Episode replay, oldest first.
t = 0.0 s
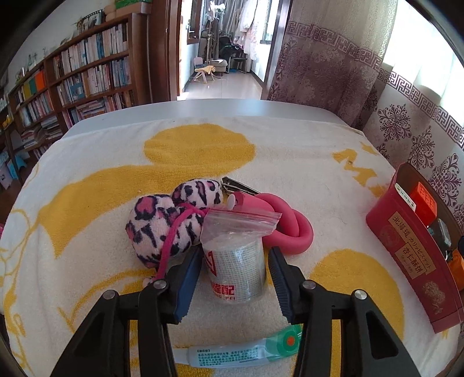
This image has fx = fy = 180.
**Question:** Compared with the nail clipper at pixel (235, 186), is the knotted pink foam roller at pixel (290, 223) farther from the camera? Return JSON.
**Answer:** {"result": false}

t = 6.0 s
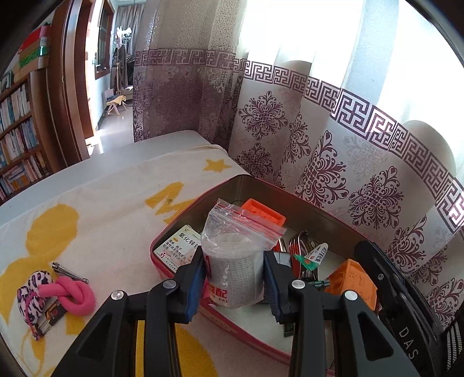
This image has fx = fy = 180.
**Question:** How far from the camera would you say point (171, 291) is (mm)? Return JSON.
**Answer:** {"result_mm": 73}

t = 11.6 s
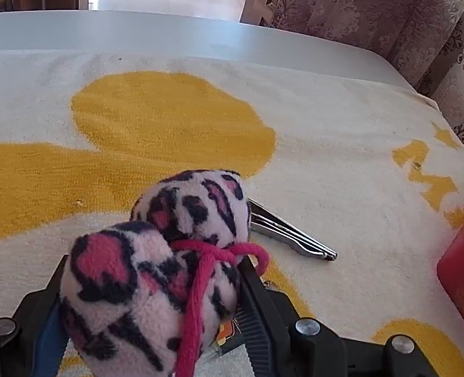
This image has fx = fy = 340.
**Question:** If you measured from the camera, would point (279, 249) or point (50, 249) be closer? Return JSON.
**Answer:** {"result": "point (50, 249)"}

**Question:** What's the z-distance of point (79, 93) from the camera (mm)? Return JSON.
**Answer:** {"result_mm": 242}

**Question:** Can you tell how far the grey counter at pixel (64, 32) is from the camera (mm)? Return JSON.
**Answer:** {"result_mm": 314}

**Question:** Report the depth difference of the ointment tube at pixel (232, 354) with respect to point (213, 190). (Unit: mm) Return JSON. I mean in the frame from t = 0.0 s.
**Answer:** {"result_mm": -63}

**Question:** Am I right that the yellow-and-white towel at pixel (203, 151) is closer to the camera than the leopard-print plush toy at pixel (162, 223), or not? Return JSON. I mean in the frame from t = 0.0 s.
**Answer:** {"result": false}

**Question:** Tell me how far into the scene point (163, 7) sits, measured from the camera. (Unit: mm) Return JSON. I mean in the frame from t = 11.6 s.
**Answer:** {"result_mm": 2080}

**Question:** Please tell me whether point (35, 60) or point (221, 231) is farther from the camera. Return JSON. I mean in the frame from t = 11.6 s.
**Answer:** {"result": "point (35, 60)"}

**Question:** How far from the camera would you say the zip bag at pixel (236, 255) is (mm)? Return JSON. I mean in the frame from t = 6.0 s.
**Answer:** {"result_mm": 90}

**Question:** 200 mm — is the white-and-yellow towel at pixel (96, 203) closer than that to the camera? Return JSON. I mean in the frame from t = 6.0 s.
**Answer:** {"result": false}

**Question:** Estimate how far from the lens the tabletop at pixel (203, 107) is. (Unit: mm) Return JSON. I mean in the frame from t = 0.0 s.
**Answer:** {"result_mm": 343}

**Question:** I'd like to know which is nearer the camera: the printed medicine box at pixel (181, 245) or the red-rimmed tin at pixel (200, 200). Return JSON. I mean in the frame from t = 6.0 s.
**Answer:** {"result": "printed medicine box"}

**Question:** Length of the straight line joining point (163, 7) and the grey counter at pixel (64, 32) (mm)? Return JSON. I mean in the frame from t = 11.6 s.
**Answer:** {"result_mm": 2093}

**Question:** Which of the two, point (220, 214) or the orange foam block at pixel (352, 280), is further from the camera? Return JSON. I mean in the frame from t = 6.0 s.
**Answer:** {"result": "orange foam block at pixel (352, 280)"}

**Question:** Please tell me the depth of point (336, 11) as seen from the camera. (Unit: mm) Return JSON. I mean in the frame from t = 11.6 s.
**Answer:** {"result_mm": 474}

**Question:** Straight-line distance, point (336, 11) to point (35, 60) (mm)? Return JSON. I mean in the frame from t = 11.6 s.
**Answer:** {"result_mm": 451}

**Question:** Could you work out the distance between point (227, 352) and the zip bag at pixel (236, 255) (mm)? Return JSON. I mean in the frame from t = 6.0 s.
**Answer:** {"result_mm": 136}

